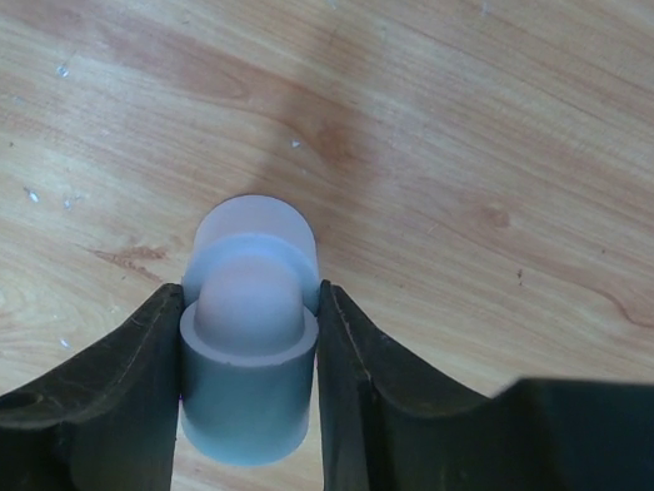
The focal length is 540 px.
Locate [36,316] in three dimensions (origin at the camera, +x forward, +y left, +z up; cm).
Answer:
(17.2, 9.9, -2.4)

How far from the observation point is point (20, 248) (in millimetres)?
162

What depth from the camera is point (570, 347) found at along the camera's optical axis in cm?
18.9

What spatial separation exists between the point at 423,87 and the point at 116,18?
85 mm

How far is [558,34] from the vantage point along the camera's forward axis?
14.7 centimetres

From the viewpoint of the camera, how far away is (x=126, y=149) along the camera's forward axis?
15.1cm

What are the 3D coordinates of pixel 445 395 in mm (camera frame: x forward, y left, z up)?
(78, -16, -21)

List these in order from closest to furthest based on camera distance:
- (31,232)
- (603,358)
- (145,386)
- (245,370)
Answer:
(145,386)
(245,370)
(31,232)
(603,358)

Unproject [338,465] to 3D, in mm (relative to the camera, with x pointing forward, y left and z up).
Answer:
(94, -2, -38)

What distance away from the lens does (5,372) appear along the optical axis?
0.181m

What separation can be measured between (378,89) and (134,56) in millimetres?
68

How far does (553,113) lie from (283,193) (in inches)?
3.05

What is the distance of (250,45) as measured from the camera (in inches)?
5.59

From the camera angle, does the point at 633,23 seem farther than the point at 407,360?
Yes

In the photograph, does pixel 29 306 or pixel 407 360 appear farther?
pixel 29 306

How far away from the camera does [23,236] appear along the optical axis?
0.160 m

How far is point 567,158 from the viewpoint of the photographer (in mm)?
162

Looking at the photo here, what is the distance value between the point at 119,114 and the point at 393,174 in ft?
0.266

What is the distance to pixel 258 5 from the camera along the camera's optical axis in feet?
0.453

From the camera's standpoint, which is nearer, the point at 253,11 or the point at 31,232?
the point at 253,11

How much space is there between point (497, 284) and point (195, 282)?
0.318ft

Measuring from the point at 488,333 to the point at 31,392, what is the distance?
14.7 cm

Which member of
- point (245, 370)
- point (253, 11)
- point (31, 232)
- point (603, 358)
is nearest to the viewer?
point (245, 370)
